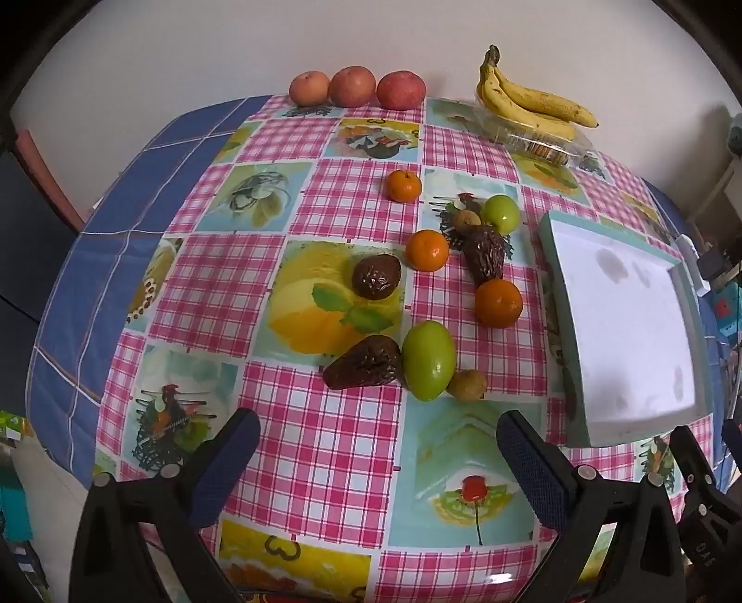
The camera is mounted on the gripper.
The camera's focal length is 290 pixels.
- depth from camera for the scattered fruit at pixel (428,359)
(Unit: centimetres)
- The scattered fruit at pixel (428,359) sits about 17.6 cm away.
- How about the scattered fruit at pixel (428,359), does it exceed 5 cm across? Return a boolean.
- false
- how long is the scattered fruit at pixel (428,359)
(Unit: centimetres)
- Estimated 5.3 cm.
